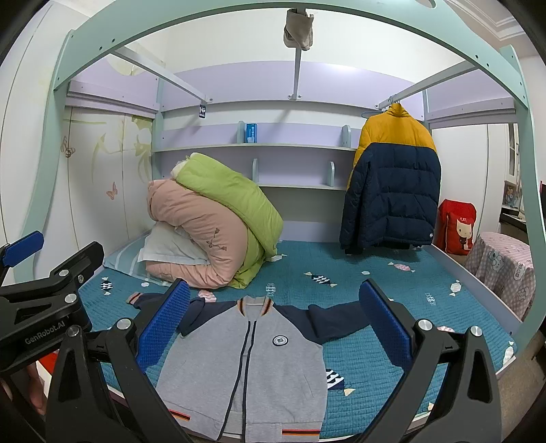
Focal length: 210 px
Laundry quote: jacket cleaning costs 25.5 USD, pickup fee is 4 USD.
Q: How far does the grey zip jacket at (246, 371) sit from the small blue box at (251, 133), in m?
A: approximately 1.18 meters
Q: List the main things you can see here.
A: Gripper, bed, grey jacket, puffer coat, pillows, green bedding, shelves, red bag
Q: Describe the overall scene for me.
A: A gripper with blue finger pads is reaching toward a bed in a bedroom, where a zip-up top is spread out on a teal quilt. Bedding is piled at the left, and a yellow and navy puffer coat hangs at the right. Shelves run along the back wall under a pale green arched frame.
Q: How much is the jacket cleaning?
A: 25.5 USD
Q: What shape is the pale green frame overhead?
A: A wide arch
